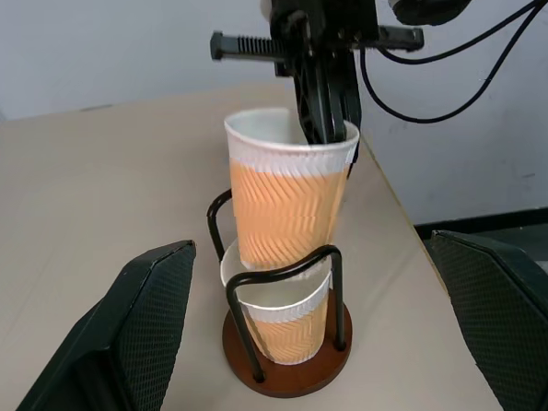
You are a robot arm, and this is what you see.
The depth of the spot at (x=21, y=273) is 36 centimetres.
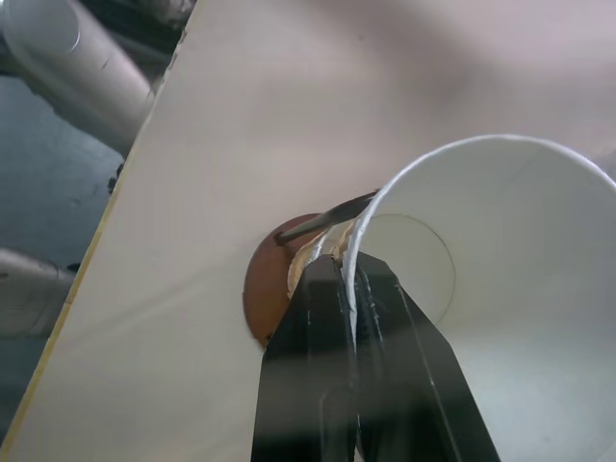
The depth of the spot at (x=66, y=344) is 22 centimetres.
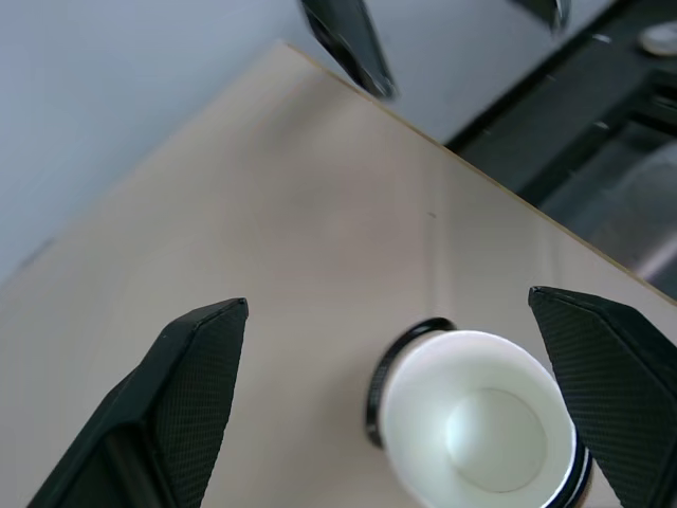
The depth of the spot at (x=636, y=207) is 39 centimetres.
